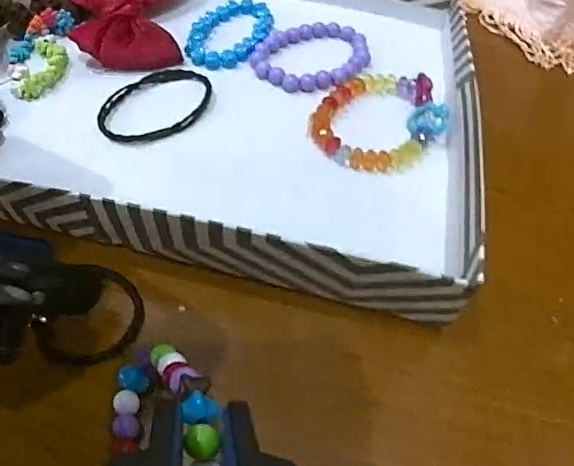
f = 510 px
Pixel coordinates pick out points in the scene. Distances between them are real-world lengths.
Now find how far point 304,331 is from point 246,266. Answer: 0.03 metres.
Now find how far point 38,337 is from point 208,78. Answer: 0.17 metres.
Now find how far point 395,170 is from point 166,448. Answer: 0.18 metres.
Which is the more faraway one, point 246,266 or point 166,448? Answer: Point 246,266.
